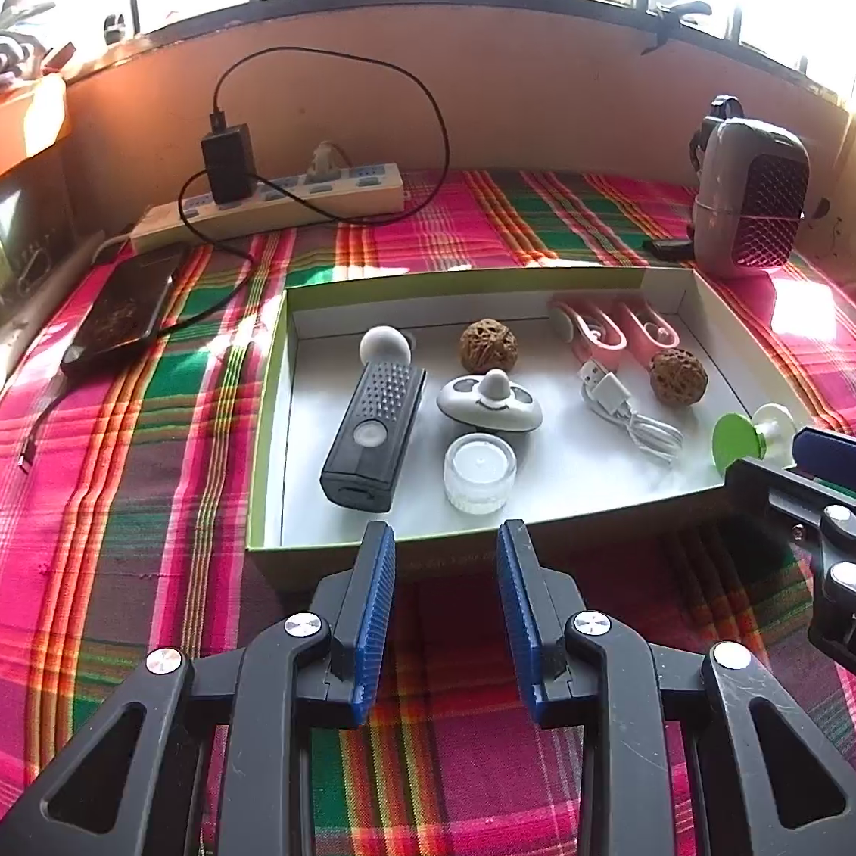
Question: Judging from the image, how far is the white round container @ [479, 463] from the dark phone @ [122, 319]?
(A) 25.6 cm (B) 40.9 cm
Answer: A

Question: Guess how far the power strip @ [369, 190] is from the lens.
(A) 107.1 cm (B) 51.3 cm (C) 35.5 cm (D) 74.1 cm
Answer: C

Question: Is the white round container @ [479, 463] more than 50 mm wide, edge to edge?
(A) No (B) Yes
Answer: A

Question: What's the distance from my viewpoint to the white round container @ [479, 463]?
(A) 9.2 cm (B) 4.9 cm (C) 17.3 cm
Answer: C

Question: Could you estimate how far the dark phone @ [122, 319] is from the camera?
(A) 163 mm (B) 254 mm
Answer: B

